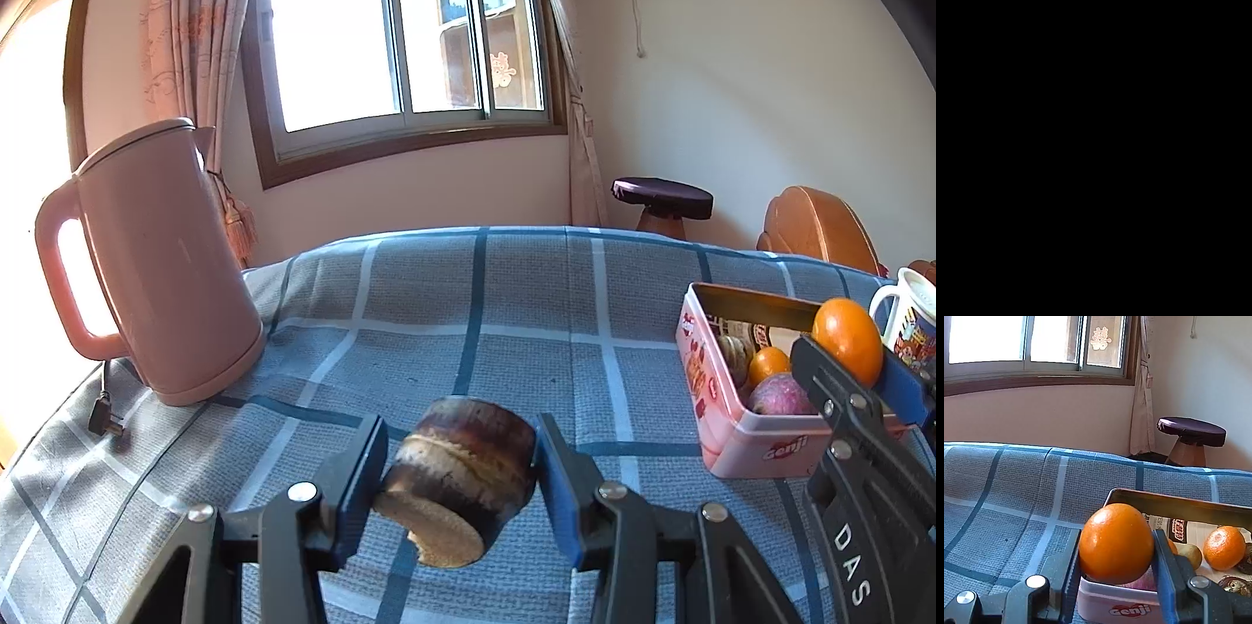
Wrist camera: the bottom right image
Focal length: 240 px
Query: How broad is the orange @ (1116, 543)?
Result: About 0.032 metres
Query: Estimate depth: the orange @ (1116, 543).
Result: About 0.095 metres
